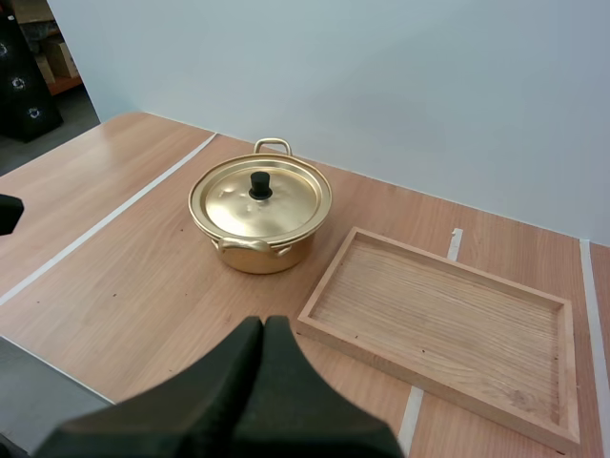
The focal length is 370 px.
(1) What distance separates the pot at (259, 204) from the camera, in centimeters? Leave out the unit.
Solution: 42.5
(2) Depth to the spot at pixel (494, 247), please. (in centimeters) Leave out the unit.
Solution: 49.6
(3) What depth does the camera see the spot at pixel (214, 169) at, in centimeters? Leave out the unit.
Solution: 47.8
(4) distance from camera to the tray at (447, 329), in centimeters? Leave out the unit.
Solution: 39.1
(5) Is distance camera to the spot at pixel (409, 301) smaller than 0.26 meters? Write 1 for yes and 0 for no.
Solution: 0
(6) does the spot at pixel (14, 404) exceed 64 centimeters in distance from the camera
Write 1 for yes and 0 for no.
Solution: 1
